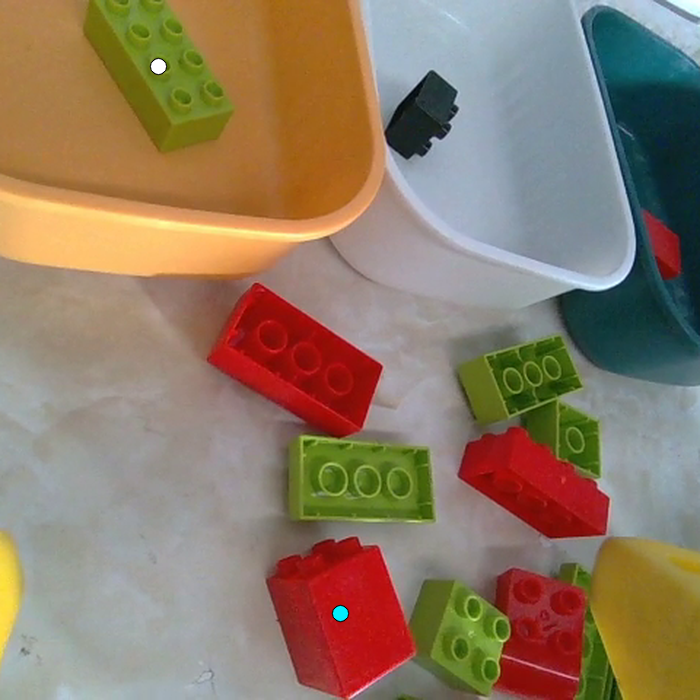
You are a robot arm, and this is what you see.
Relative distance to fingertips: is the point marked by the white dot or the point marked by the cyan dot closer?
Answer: point marked by the cyan dot
